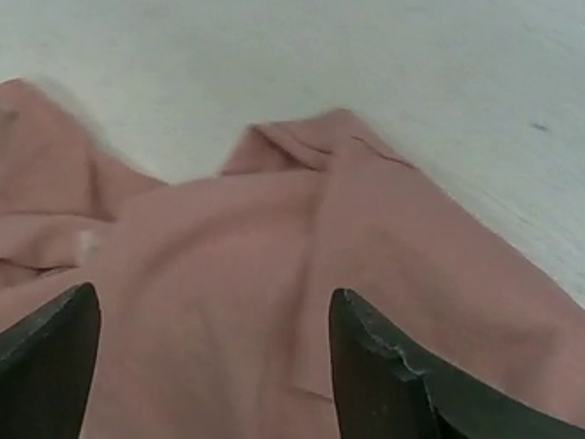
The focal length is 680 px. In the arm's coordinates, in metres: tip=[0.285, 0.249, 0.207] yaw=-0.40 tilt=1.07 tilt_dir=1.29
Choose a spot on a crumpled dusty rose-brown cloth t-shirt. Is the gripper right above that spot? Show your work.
Crumpled dusty rose-brown cloth t-shirt: at (449, 305)
Spot straight below the gripper: (293, 323)
Offset right in the image ~ 0.061 m
Offset up in the image ~ 0.007 m
Image right, in the arm's axes = (cos(yaw), sin(yaw)) = (cos(-0.40), sin(-0.40)) = (0.921, -0.389)
Image up, in the arm's axes = (-sin(yaw), cos(yaw)) = (0.389, 0.921)
Move = offset right * image right + offset up * image up = 0.061 * (0.921, -0.389) + 0.007 * (0.389, 0.921) = (0.059, -0.017) m
Target = tip + move = (0.285, 0.249) + (0.059, -0.017) = (0.344, 0.232) m
Length of the move = sqrt(0.059**2 + (-0.017)**2) = 0.061 m
Lined up (within 0.02 m)? 0.061 >= 0.02, so no
